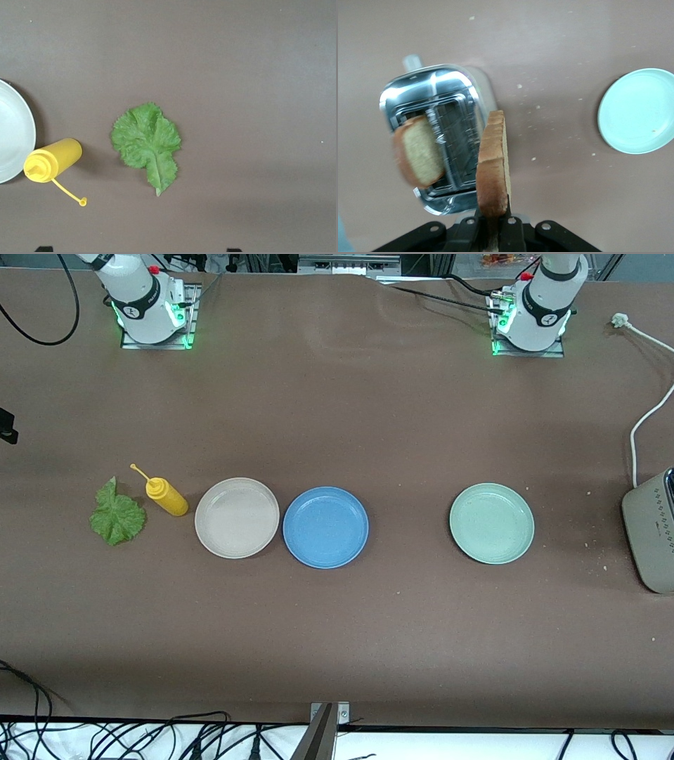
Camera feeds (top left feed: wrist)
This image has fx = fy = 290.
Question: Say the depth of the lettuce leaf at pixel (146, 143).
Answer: 0.526 m.

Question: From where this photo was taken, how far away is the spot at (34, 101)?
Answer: 0.530 m.

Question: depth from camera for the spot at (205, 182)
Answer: 0.554 m.

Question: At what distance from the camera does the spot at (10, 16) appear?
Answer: 0.514 m.

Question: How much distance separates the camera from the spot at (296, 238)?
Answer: 0.571 m.

